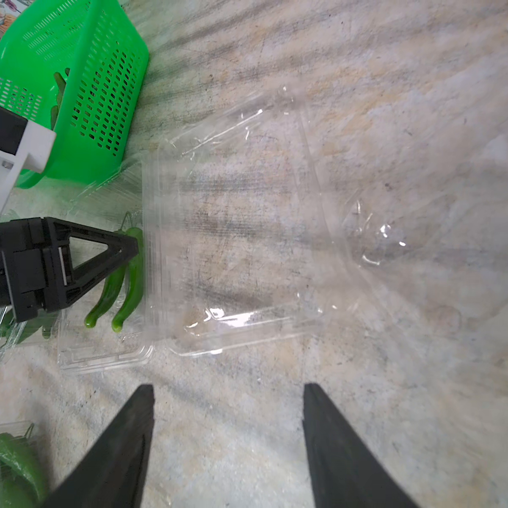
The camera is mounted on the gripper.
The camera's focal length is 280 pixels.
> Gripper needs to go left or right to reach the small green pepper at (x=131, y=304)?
left
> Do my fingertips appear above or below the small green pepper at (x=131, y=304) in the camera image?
below
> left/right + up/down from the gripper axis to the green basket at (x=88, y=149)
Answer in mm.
left: 159 mm / up: 33 mm
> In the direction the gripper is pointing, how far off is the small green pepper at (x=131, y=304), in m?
around 0.171 m
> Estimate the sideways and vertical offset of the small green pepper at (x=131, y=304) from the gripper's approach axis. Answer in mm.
left: 100 mm / down: 94 mm
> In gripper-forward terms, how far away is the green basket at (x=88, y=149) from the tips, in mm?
around 268 mm
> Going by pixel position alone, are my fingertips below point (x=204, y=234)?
yes
